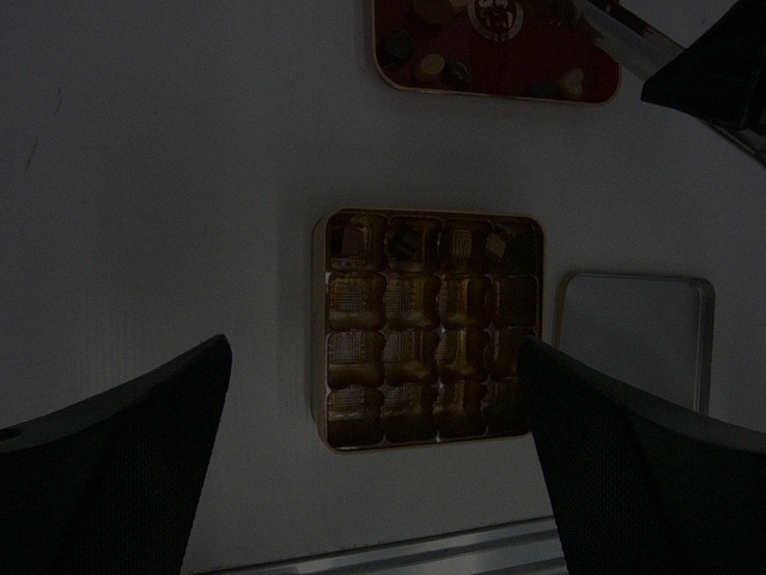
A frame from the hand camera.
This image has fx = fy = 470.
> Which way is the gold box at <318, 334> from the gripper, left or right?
Left
